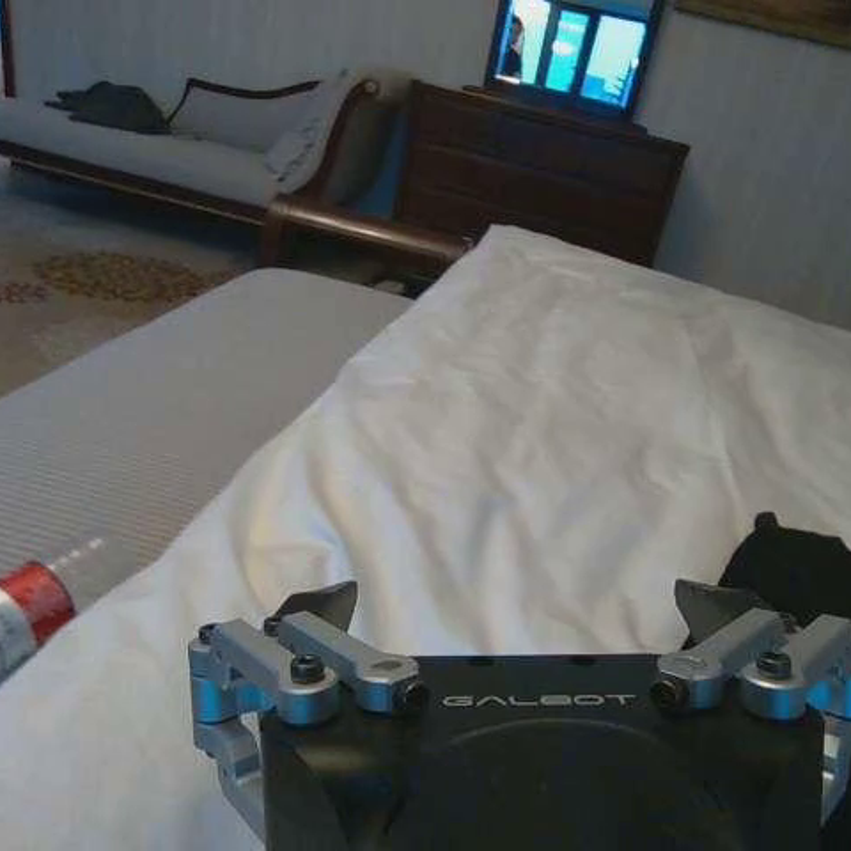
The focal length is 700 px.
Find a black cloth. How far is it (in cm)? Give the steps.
Pixel: (124, 107)
Edges: (57, 94), (161, 114)
Apparent size = √((161 - 57)² + (114 - 94)²) = 106 px
Physical size ≈ 48.6 cm
Distance = focal length · physical size / apparent size = 700 · 48.6 / 106 = 320.9 cm
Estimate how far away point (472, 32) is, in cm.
307.1
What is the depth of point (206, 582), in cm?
39.3
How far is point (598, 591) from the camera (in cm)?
48.2
